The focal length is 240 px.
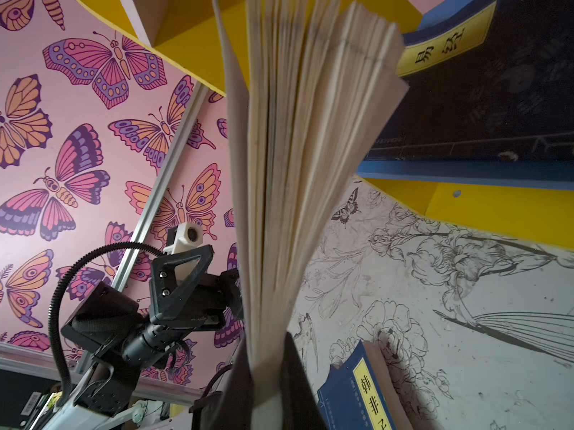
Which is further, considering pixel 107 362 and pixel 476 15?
pixel 107 362

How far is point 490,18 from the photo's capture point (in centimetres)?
19.8

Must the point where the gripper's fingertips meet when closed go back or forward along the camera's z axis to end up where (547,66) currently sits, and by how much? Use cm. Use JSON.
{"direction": "forward", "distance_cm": 6.0}

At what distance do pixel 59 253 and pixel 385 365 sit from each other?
750 millimetres

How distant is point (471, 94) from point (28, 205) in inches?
32.73

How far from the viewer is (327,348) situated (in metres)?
0.44

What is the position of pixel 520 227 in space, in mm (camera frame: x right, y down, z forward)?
(235, 11, 268)

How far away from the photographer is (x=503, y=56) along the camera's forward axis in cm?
18.1

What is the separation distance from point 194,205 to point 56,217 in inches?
12.99

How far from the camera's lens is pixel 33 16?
459 millimetres

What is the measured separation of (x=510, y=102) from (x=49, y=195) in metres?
0.81

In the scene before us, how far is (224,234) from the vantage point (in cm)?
68.1

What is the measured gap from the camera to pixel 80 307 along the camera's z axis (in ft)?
0.88

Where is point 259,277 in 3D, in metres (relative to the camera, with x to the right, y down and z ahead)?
(-0.009, 0.018, 0.073)

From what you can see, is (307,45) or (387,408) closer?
(307,45)

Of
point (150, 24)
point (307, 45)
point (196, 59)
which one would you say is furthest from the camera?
point (196, 59)

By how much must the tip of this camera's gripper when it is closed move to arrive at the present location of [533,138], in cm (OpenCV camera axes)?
(15.1, -9.0, 5.7)

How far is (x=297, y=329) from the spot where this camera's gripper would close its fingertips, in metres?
0.48

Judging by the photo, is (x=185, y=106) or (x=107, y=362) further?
(x=185, y=106)

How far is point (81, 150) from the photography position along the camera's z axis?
53.6 centimetres

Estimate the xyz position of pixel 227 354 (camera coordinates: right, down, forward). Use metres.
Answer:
(-0.193, 0.419, 0.775)

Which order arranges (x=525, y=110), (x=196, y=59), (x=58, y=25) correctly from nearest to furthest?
(x=525, y=110) < (x=196, y=59) < (x=58, y=25)

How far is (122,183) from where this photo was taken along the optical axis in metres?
0.58

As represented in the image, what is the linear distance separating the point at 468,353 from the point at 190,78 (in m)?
0.69

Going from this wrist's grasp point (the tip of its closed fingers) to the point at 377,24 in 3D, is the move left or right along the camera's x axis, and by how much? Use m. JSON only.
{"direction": "right", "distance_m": 0.034}

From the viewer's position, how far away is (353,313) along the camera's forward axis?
42.2cm

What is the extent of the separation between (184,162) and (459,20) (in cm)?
56.8
